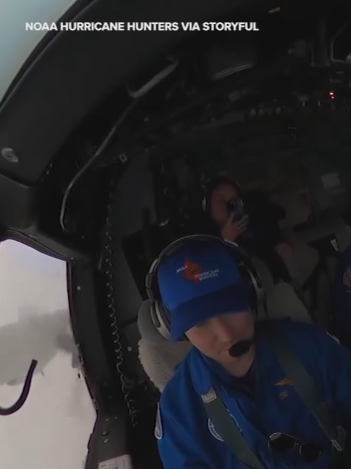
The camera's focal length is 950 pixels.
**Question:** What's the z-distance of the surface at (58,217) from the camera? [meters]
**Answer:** approx. 1.858 m

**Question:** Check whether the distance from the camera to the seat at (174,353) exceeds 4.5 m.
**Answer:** no

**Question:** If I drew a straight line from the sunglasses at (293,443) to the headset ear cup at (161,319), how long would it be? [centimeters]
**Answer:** approx. 37.2 cm

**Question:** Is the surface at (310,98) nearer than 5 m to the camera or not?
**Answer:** yes

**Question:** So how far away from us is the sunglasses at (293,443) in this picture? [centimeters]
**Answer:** approx. 194.4 cm

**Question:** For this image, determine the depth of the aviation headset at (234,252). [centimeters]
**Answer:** approx. 199.0 cm

